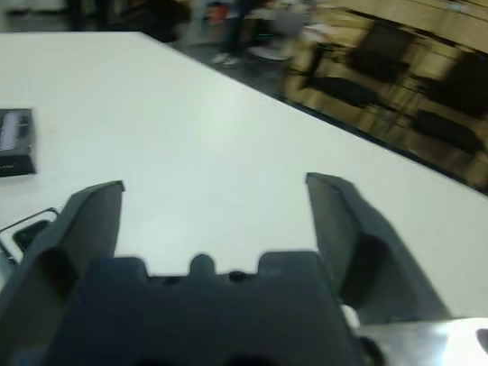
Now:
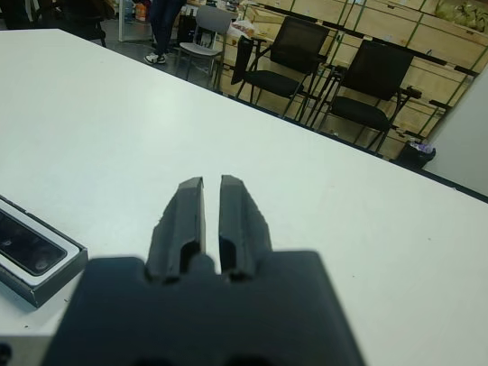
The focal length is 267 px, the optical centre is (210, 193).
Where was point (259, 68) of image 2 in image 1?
[330, 74]
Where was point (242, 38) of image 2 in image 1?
[314, 42]
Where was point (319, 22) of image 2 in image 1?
[409, 29]
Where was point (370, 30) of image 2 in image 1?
[468, 40]
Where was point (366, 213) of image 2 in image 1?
[463, 271]
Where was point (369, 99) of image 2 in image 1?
[458, 116]
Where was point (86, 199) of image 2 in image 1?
[136, 217]
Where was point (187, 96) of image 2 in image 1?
[252, 106]
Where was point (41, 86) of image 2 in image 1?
[111, 90]
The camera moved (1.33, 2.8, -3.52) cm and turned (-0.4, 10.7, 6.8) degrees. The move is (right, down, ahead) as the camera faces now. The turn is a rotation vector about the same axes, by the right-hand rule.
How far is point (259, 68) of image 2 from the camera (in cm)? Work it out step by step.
Match in image 1: (330, 74)
Lens distortion: small
Corrected for the turn = (330, 74) rotated by (0.4, -10.7, -6.8) degrees = (261, 69)
Disparity in x = 261 - 259 = 2 px, too small to triangulate
Estimated depth ≈ 258.5 cm
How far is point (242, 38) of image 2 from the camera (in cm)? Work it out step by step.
Match in image 1: (314, 42)
Lens distortion: small
Corrected for the turn = (314, 42) rotated by (0.4, -10.7, -6.8) degrees = (243, 39)
Disparity in x = 243 - 242 = 1 px, too small to triangulate
Estimated depth ≈ 221.7 cm
